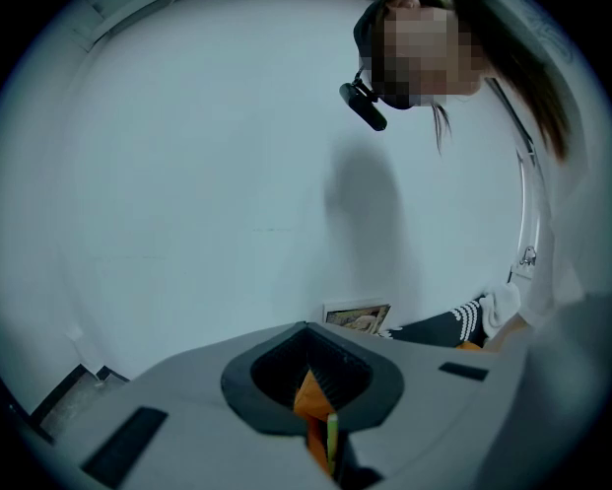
Find the depth of point (419, 314).
=> 19.5 in.
Work out how far point (393, 136) is from the camera's viewpoint.
=> 14.3 in.
Which is the far one, point (374, 190) or point (206, 180)?
=> Point (374, 190).
Give me the range from the camera to point (339, 237).
=> 15.4 in.
What's the z-distance of point (341, 278) from the camera?
=> 16.2 in.
Please tell me the depth of point (267, 169) as seen from the camera.
=> 13.2 in.
